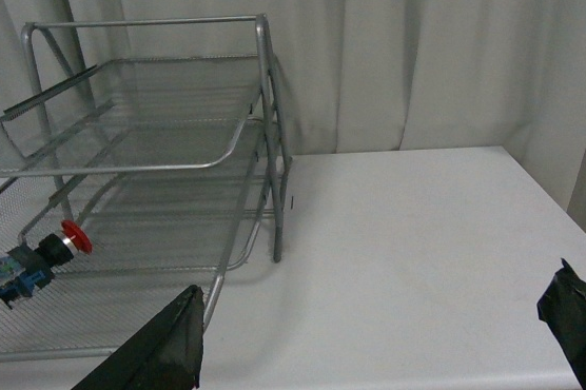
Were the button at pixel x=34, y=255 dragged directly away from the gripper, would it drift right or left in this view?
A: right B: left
B
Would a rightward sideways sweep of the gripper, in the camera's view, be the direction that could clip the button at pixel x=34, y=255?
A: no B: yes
A
